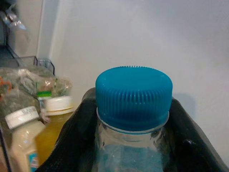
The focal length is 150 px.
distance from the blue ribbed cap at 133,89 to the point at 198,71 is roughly 0.119m
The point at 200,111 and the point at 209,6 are 0.100m apart.
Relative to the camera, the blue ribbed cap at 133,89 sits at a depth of 0.058m.
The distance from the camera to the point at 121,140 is 0.062m.
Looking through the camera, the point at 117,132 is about 0.062m away.
